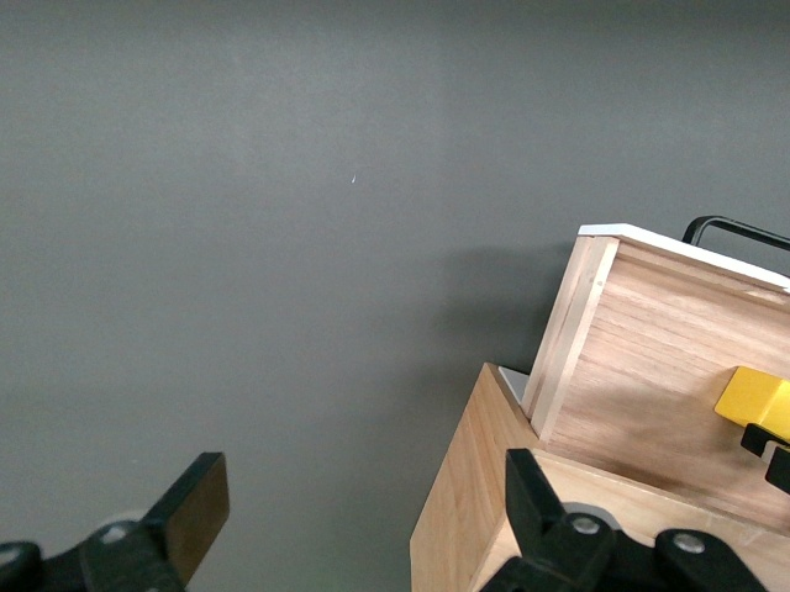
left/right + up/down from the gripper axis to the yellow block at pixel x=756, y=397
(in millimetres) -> Right 319 millimetres, then down 43 millimetres
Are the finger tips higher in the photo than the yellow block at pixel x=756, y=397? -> No
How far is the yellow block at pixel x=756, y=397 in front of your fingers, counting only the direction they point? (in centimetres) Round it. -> 24 centimetres
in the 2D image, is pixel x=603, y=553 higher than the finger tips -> No
